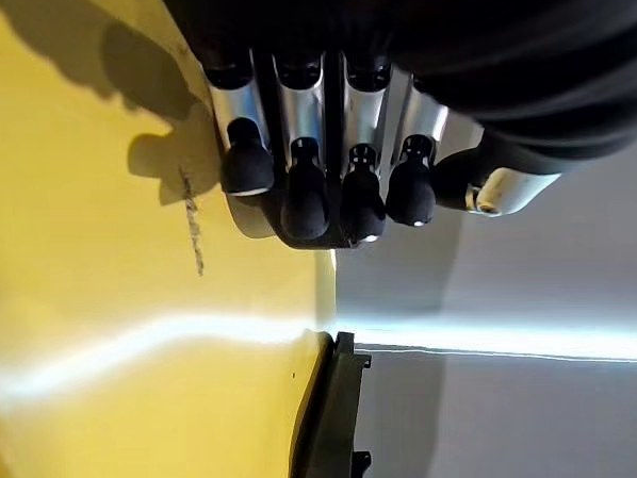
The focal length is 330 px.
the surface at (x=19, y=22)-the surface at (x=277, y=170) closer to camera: surface at (x=19, y=22)
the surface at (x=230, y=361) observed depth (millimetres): 153
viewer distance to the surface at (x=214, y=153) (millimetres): 137
